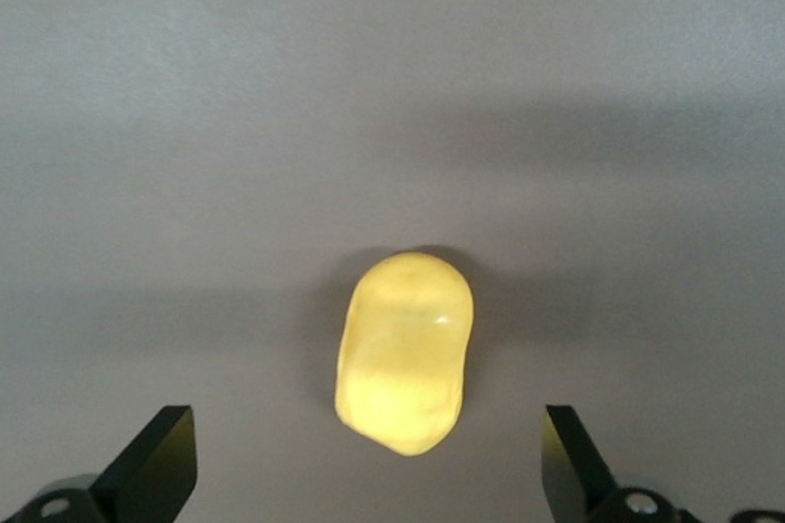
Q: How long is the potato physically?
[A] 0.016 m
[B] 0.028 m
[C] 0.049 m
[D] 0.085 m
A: [D] 0.085 m
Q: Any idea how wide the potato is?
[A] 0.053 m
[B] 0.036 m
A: [A] 0.053 m
